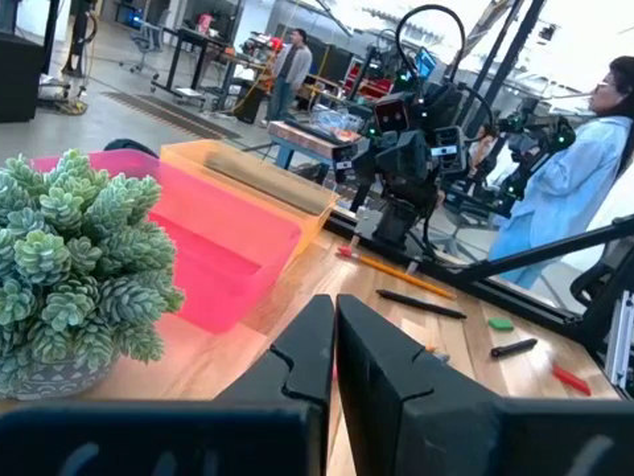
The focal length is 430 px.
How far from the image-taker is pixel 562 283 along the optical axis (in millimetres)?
4130

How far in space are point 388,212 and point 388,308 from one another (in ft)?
0.75

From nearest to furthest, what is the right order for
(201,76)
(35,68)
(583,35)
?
(35,68) → (583,35) → (201,76)

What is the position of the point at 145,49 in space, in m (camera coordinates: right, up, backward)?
(-2.123, 2.331, -5.216)

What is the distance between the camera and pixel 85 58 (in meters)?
4.49

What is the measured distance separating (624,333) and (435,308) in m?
0.30

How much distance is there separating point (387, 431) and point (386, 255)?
2.234ft

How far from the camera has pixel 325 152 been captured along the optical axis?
1787 millimetres

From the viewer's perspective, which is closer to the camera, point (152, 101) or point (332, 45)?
point (332, 45)

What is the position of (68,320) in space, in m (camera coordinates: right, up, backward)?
(-0.115, -0.038, -0.191)

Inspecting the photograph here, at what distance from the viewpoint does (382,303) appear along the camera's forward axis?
573 millimetres

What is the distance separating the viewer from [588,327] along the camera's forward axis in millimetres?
706

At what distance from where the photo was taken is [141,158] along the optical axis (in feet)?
1.79

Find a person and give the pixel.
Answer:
[576, 171]

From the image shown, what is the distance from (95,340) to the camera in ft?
0.69

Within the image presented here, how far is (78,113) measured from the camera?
3.87 m

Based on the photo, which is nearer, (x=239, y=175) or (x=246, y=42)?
(x=239, y=175)

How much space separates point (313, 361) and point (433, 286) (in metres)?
0.67
